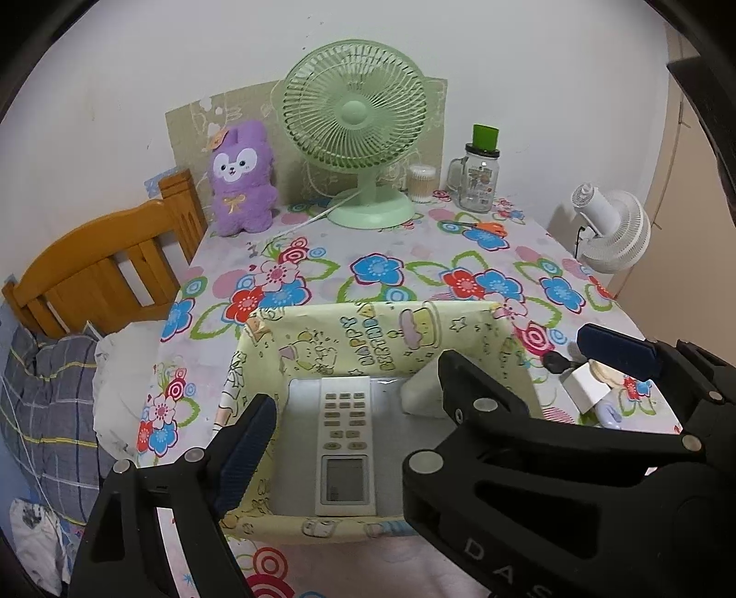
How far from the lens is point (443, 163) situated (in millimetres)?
581

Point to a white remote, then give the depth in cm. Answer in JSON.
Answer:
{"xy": [345, 442], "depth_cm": 20.3}

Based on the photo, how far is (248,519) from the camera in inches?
4.11

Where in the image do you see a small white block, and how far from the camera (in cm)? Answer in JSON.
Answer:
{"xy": [587, 384], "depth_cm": 22.9}

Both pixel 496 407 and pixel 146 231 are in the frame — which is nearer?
pixel 496 407

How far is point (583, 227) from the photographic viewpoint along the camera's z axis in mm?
621

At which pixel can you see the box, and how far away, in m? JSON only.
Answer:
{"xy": [465, 318], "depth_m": 0.212}

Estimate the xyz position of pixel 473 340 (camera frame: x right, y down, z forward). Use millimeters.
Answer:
(87, 16, 227)

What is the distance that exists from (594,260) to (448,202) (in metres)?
0.51

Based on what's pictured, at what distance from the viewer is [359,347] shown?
0.746 feet

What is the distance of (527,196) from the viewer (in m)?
0.68

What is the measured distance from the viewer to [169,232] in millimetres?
517

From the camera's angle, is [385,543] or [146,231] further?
[146,231]

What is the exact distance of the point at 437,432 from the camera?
8.94 inches

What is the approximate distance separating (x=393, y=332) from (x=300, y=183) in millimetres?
484

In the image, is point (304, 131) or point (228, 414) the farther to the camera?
point (304, 131)

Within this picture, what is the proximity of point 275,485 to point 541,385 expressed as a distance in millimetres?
278

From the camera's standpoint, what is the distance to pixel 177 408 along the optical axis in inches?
9.63

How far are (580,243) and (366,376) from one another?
0.80 metres

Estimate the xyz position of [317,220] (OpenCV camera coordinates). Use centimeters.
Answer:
(-10.2, -19.3, 51.2)
